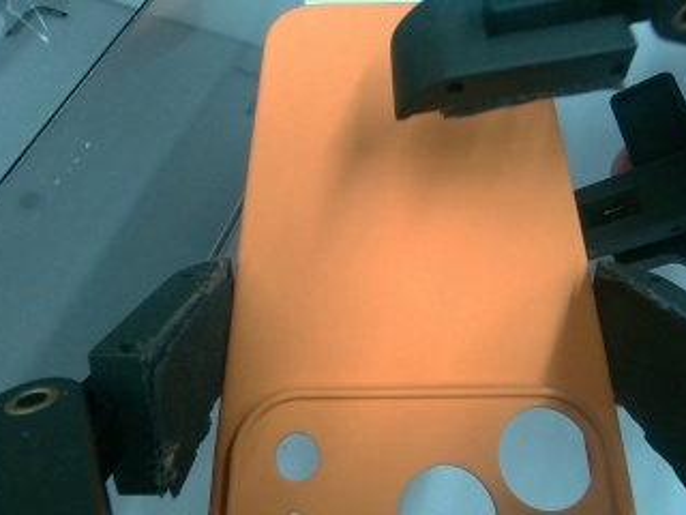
Prompt: Check whether the distance from the camera to the case seen at (410, 282) exceeds 0.1 m.
Response: No

Prompt: Check whether the distance from the camera to the spot at pixel (1, 292) exceeds 0.3 m.
Response: No

Prompt: Check whether the distance from the camera to the spot at pixel (63, 74) exceeds 0.1 m.
Response: Yes

